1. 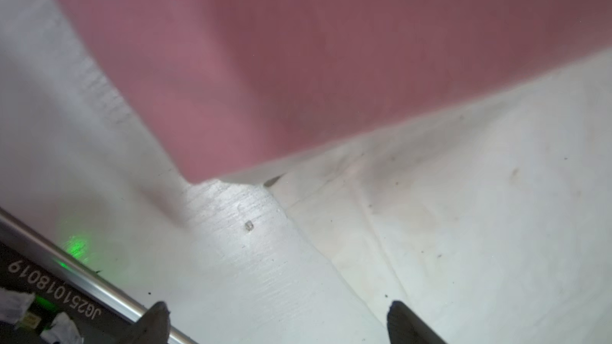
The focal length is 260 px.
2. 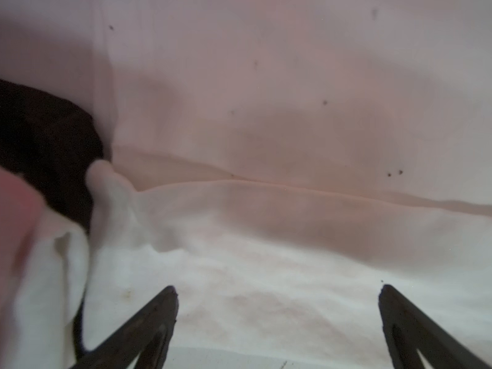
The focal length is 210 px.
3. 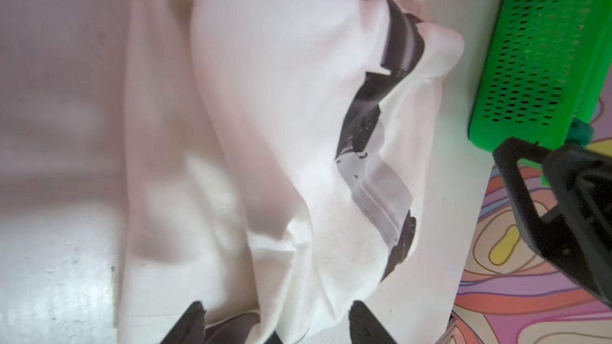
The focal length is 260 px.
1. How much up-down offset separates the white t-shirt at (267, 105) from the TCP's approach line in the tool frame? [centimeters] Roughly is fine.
Up by 7 centimeters.
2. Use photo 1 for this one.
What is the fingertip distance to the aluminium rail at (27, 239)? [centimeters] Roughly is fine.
About 11 centimeters.
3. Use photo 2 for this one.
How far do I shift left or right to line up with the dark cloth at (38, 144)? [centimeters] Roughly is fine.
Left by 11 centimeters.
